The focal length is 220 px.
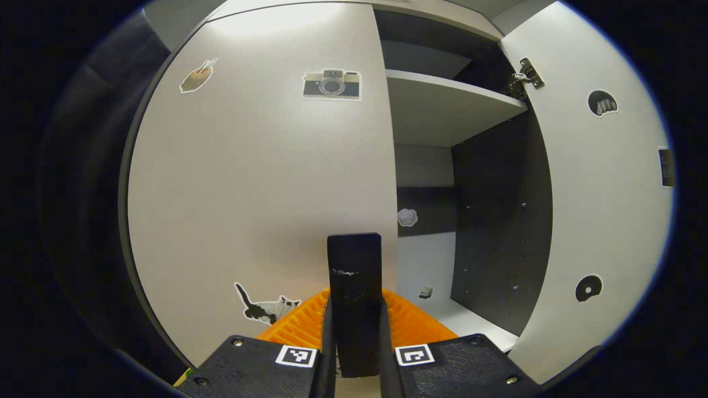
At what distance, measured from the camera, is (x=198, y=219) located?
13.3 cm

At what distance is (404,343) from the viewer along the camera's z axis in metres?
0.070

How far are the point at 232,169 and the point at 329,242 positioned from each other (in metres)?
0.096

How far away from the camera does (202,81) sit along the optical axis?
0.450ft

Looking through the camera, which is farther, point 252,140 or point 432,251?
point 432,251

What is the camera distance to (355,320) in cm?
11.0

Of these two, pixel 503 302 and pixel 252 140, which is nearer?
pixel 252 140

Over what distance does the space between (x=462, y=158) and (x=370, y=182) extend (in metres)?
0.384

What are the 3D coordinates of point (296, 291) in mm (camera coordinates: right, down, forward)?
(-42, 78, 141)

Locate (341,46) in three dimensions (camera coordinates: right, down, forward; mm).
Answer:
(-12, -169, 158)

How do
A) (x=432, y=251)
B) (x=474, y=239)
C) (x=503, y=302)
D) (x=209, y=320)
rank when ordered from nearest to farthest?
(x=209, y=320), (x=503, y=302), (x=474, y=239), (x=432, y=251)

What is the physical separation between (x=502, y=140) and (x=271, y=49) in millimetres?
377

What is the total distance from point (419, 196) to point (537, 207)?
279mm

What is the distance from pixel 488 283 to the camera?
1.094 ft

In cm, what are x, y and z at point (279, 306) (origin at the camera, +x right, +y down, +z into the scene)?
(-5.7, 9.4, 13.8)

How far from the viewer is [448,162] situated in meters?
0.483

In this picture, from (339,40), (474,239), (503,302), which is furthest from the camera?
(474,239)

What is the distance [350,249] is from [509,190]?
1.062 ft

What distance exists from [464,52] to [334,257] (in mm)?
451

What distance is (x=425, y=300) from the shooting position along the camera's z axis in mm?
479

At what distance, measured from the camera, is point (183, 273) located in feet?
0.418

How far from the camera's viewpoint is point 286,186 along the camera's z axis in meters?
0.144

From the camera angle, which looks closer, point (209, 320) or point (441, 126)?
point (209, 320)
